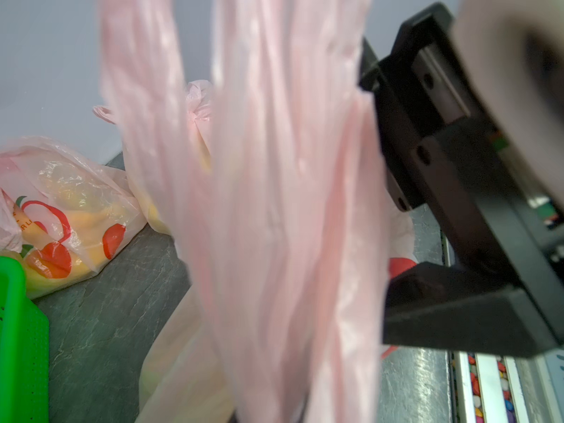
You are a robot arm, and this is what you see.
camera depth of the spot at pixel (128, 255) (inches)	15.2
the spot at pixel (19, 206) z distance from camera (inches)	11.8
line length the spot at pixel (80, 226) to the spot at pixel (19, 206) (inches)	2.6
the spot at pixel (88, 263) vs the spot at pixel (421, 344) farther	spot at pixel (88, 263)
estimated 3D distance, the spot at pixel (88, 263) to the spot at pixel (128, 255) (inches)	2.4
estimated depth of the spot at pixel (93, 374) (inches)	11.2
